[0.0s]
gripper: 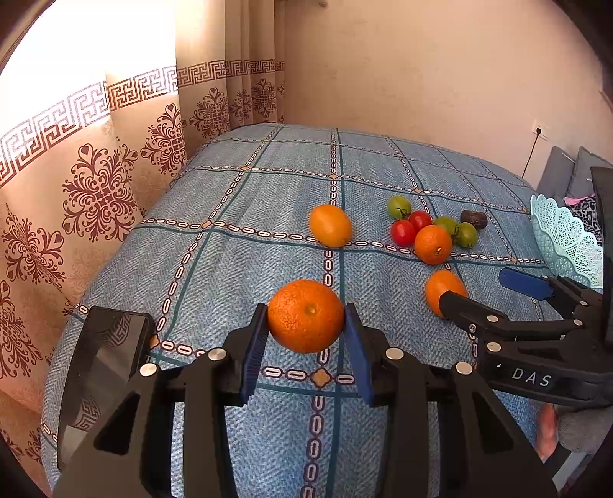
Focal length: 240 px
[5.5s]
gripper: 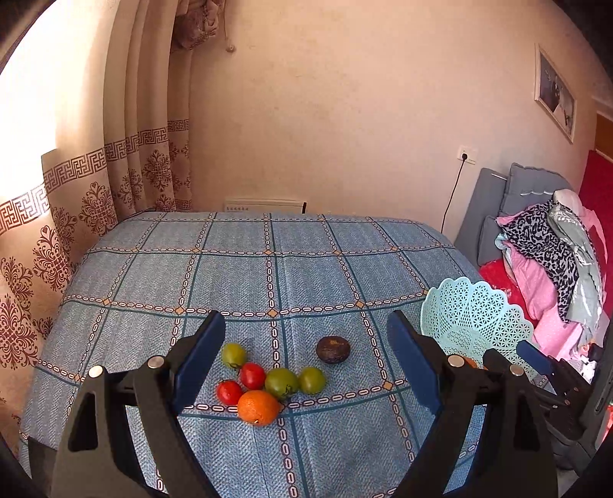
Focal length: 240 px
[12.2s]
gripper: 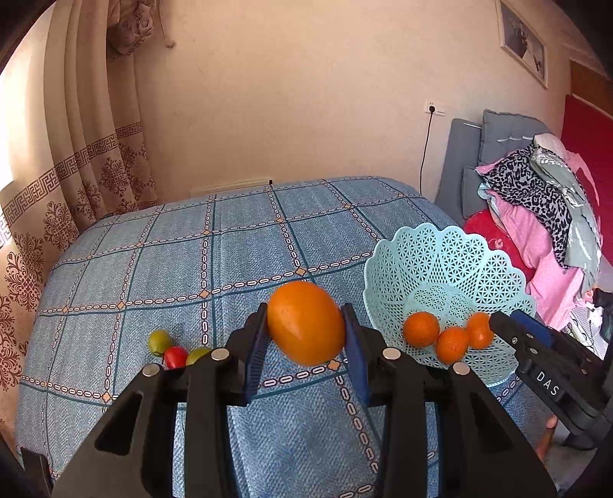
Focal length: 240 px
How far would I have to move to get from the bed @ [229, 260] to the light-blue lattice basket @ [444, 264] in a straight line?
0.296 meters
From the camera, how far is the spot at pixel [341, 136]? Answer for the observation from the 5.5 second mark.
1.030 meters
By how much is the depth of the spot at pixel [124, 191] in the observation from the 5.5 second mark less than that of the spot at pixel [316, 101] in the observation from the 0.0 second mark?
0.514 meters
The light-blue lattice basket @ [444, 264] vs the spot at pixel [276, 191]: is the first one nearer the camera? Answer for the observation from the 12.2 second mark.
yes
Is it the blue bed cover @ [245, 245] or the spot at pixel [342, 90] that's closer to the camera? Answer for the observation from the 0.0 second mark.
the blue bed cover @ [245, 245]
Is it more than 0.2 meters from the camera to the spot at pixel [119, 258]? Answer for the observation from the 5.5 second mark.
yes
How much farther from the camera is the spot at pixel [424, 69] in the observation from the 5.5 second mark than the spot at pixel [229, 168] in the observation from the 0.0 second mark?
0.505 meters
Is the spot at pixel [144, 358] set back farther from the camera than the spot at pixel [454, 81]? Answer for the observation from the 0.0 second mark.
no
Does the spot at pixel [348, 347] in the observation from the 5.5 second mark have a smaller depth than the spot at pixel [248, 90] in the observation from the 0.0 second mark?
yes
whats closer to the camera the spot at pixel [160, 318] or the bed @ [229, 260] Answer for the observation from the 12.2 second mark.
the spot at pixel [160, 318]
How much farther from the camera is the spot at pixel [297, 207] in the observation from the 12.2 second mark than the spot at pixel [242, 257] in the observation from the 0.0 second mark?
0.230 meters
